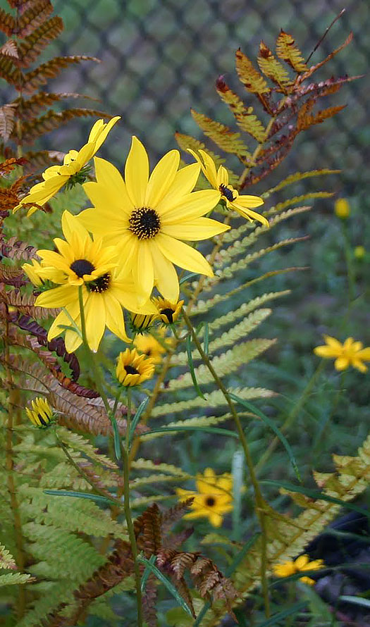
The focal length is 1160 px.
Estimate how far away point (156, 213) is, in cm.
54.5
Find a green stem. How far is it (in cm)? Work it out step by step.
Pixel: (248, 462)
Endpoints: (185, 312), (269, 614)
Size in pixels = sqrt((269 - 185)^2 + (614 - 312)^2) = 313 px
Physical size: about 16.4 cm
Depth = focal length * physical size / size in pixels = 1160 * 16.4 / 313 = 60.8 cm
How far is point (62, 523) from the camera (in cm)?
65.4
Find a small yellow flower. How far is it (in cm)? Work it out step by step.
Pixel: (68, 169)
Endpoints: (13, 211), (118, 117)
Size in pixels = sqrt((118 - 13)^2 + (211 - 117)^2) = 141 px
Physical size: about 6.6 cm
Depth = focal length * physical size / size in pixels = 1160 * 6.6 / 141 = 54.3 cm
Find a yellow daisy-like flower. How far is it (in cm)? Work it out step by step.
Pixel: (151, 218)
Endpoints: (103, 159), (178, 294)
Size in pixels = sqrt((178 - 103)^2 + (294 - 159)^2) = 154 px
Physical size: about 7.2 cm
Depth = focal length * physical size / size in pixels = 1160 * 7.2 / 154 = 54.2 cm
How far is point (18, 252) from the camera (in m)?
0.588
